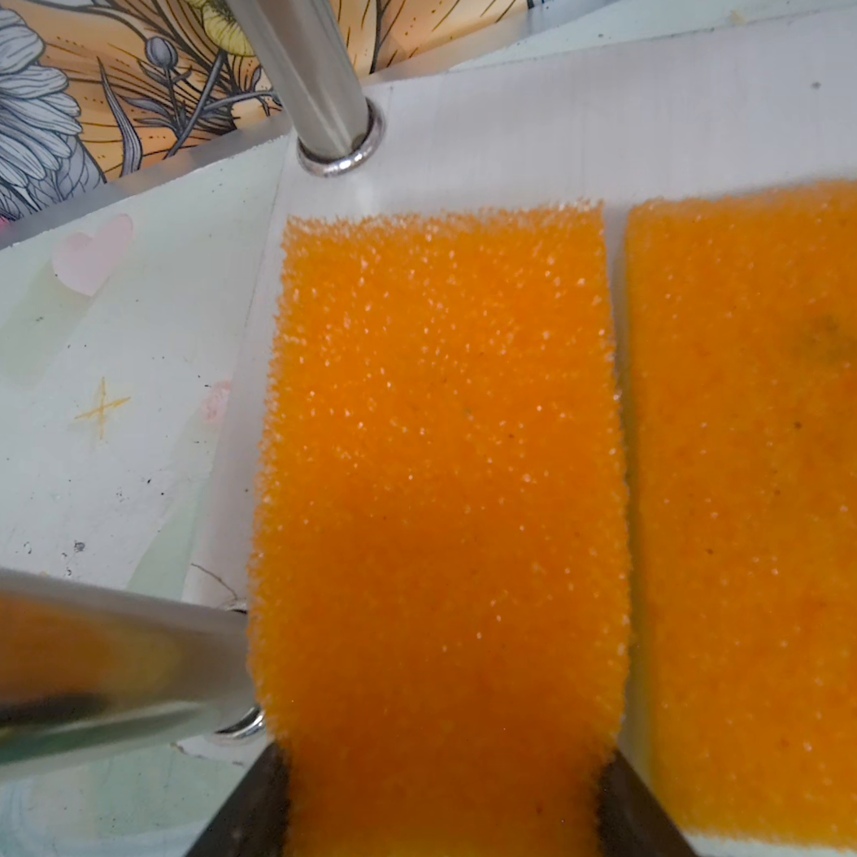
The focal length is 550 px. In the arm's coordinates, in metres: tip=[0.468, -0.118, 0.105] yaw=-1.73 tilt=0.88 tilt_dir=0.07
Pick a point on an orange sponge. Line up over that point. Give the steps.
Orange sponge: at (441, 498)
Spot straight below the gripper: (446, 774)
Error right in the image ≈ 0.004 m
Error up in the image ≈ 0.043 m
Image right, in the arm's axes = (cos(yaw), sin(yaw)) = (cos(-1.73), sin(-1.73)) = (-0.159, -0.987)
Image up, in the arm's axes = (-sin(yaw), cos(yaw)) = (0.987, -0.159)
Move = error right × image right + error up × image up = 0.004 × (-0.159, -0.987) + 0.043 × (0.987, -0.159) = (0.042, -0.011) m
New position = tip + move = (0.468, -0.118) + (0.042, -0.011) = (0.510, -0.129) m
Length of the move = √(0.042² + (-0.011)²) = 0.043 m
Already lined up (within 0.02 m)? 0.043 ≥ 0.02, so no
